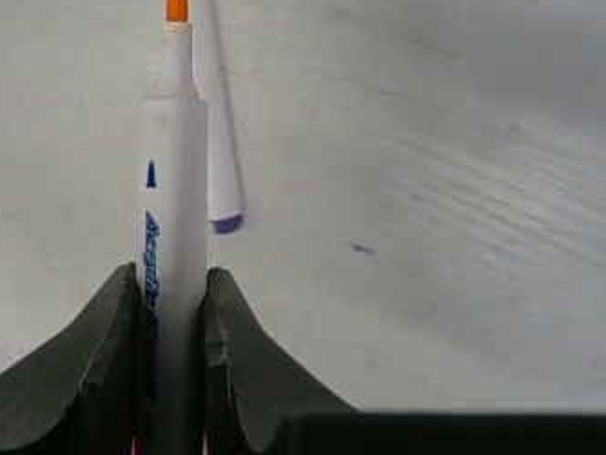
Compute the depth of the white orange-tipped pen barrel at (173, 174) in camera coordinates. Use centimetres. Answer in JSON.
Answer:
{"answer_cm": 12.5}
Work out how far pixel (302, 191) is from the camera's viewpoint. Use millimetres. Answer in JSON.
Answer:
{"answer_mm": 251}
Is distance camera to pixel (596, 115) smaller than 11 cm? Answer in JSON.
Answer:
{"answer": false}
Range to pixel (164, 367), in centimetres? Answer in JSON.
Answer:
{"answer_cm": 12.7}
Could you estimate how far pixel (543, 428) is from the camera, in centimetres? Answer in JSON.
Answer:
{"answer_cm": 3.7}
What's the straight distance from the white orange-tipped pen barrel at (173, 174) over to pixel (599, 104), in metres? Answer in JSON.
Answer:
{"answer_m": 0.131}
